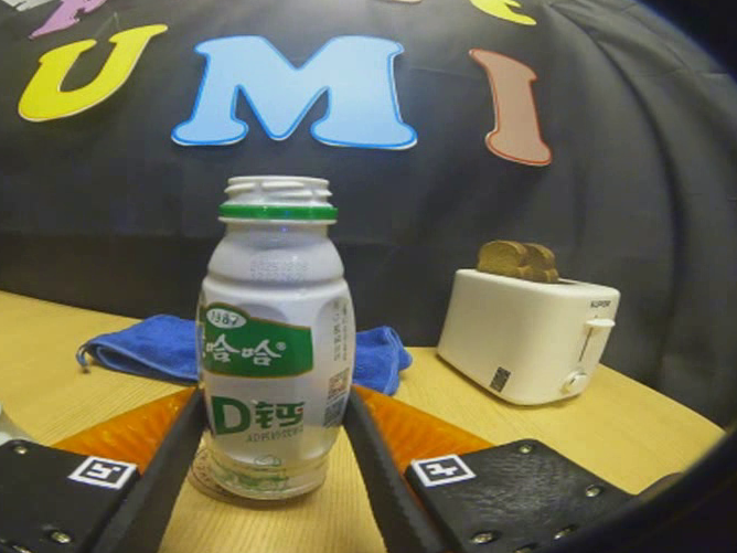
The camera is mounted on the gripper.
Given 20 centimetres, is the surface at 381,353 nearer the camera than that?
nope
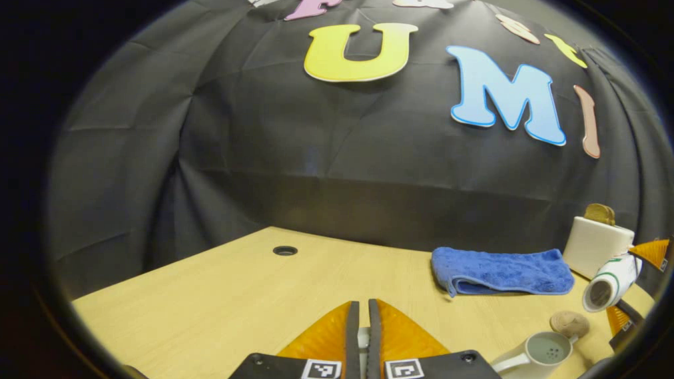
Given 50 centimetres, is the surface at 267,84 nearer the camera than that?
nope
